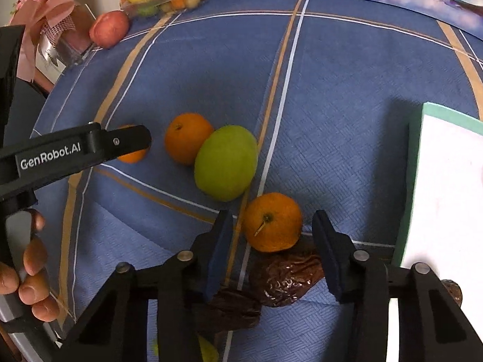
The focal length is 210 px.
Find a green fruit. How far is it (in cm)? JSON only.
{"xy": [226, 162], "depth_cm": 12.1}
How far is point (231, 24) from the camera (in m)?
0.213
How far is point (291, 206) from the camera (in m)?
0.116
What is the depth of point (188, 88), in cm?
18.6
